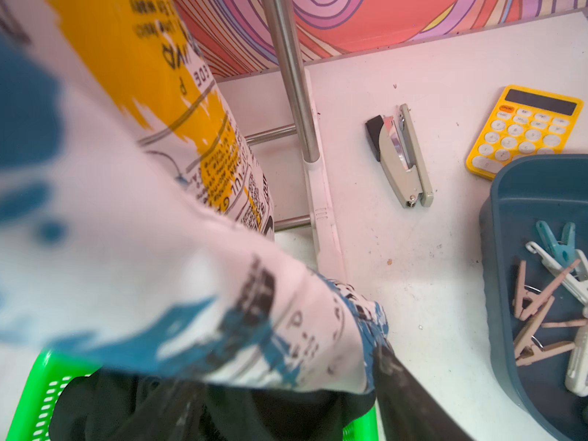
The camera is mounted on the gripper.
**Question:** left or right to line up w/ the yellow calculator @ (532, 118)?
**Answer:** right

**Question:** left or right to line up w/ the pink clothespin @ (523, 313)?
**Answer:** right

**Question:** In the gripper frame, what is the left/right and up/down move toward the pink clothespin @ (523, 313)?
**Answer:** right 24.4 centimetres, down 10.7 centimetres

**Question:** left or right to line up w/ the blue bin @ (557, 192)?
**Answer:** right

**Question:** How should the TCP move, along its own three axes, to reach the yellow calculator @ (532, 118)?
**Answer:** right 32.8 centimetres, up 5.4 centimetres, forward 29.4 centimetres

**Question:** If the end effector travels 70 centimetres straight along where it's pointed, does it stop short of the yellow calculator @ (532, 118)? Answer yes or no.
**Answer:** no

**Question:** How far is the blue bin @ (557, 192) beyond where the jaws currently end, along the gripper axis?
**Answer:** 21.4 centimetres

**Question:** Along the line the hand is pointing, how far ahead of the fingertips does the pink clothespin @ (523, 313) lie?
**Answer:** 12.9 centimetres

